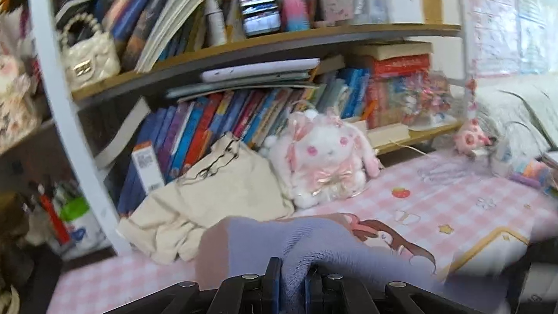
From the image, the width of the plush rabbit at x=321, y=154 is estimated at 0.185 metres.
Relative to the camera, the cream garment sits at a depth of 0.539 metres.
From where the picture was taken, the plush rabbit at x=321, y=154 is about 0.517 metres away.
